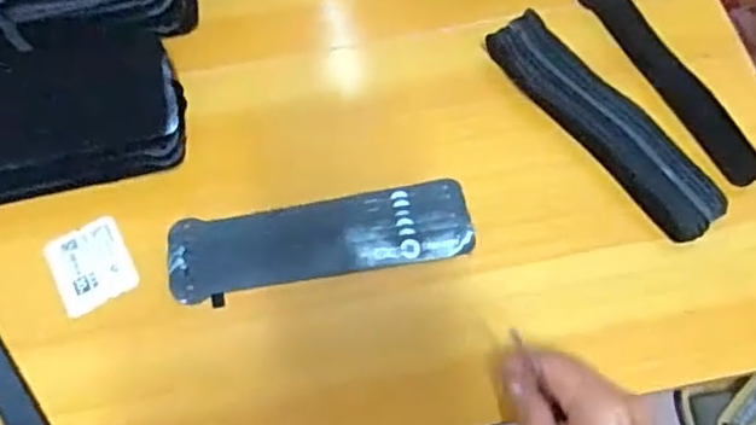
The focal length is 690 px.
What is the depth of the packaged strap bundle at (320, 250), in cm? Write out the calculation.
Edge pixels: (168, 268), (471, 222)
Physical span ≈ 20.7 cm
Apparent span = √((471 − 168)² + (268 − 222)²) = 306 px
Distance from the camera = focal length × physical span / apparent span = 690 × 20.7 / 306 = 46.7 cm
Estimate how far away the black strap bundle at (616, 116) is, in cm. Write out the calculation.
Edge pixels: (506, 25), (709, 226)
Physical span ≈ 20.0 cm
Apparent span = √((709 − 506)² + (226 − 25)²) = 286 px
Distance from the camera = focal length × physical span / apparent span = 690 × 20.0 / 286 = 48.3 cm
